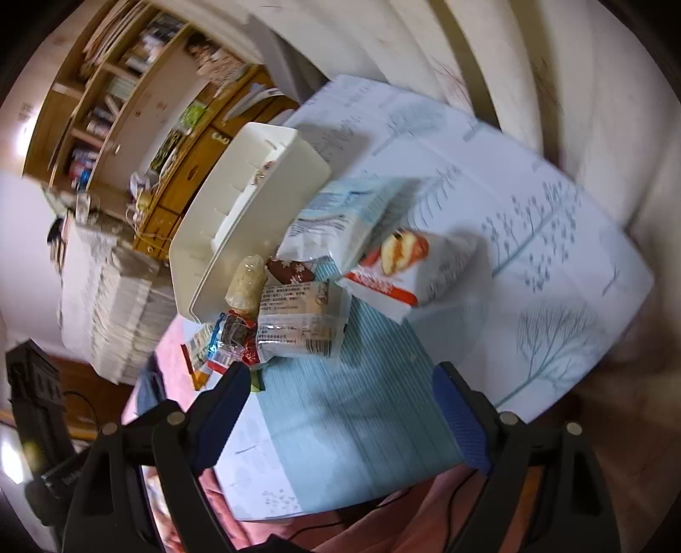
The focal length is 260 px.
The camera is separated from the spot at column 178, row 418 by 6.8 centimeters.
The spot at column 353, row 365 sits 26.0 centimeters from the camera.
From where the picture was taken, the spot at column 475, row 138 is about 23.6 centimeters away.
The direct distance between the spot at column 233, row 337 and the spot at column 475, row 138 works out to 38.0 centimeters.
